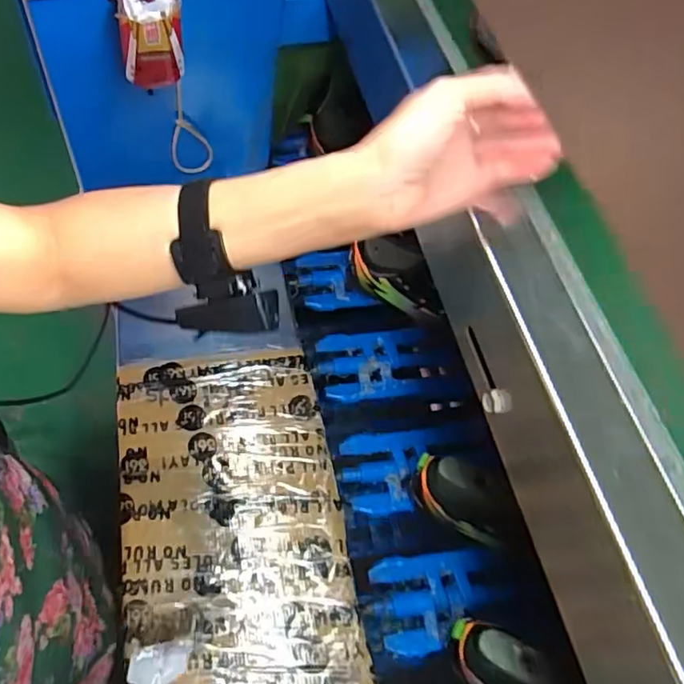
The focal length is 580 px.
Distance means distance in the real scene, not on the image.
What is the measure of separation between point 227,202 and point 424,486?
418 millimetres

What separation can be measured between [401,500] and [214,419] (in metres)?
0.236

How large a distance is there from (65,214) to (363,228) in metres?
0.196

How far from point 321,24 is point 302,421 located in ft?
1.526

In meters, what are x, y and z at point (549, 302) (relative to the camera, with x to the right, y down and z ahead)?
(0.114, -0.028, 0.384)

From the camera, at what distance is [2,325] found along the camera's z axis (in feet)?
3.837

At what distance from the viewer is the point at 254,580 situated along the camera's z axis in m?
0.622

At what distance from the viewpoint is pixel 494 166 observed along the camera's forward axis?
0.404m

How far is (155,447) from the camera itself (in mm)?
657

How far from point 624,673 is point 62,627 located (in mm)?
540

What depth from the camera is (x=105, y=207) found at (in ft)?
1.182

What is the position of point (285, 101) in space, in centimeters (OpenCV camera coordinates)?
(-10.2, -39.5, 90.9)

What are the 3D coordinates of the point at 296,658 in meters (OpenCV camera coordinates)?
(-0.057, 0.303, 0.599)

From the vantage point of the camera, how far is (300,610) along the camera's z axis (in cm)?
62.0

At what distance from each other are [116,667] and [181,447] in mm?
237

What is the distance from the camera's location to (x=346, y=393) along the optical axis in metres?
0.780

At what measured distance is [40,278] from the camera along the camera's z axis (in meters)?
0.341

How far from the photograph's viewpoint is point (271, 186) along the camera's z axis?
353 millimetres
